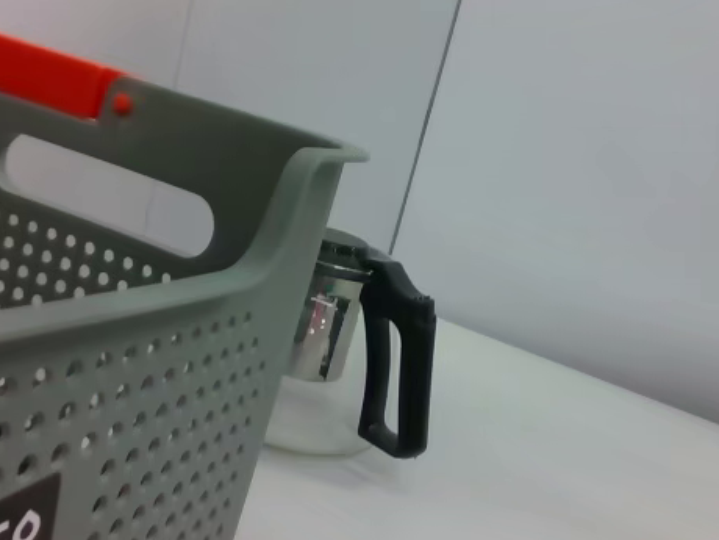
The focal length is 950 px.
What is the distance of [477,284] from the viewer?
95.1 cm

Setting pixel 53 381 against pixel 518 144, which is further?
pixel 518 144

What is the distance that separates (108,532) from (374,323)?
0.30 m

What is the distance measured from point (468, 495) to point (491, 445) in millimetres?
97

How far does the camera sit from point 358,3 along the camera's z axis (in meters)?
0.91

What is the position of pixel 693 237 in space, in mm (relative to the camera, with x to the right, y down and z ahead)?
(300, -30, 862)

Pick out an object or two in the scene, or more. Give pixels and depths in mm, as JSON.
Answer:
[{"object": "bin", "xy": [207, 414], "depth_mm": 288}]

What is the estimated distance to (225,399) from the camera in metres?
0.29

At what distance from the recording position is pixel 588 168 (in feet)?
2.93

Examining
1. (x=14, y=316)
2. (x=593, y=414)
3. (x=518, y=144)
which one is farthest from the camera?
(x=518, y=144)

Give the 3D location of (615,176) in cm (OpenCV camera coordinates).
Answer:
(23.6, -8.7, 88.5)

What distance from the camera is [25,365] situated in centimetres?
19.7

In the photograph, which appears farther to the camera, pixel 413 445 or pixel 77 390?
pixel 413 445

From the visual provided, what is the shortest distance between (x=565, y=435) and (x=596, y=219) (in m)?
0.26

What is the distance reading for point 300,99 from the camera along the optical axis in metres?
0.95

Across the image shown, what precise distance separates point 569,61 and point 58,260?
0.61 meters

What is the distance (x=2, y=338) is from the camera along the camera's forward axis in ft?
0.58

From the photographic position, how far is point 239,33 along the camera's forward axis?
3.161 ft
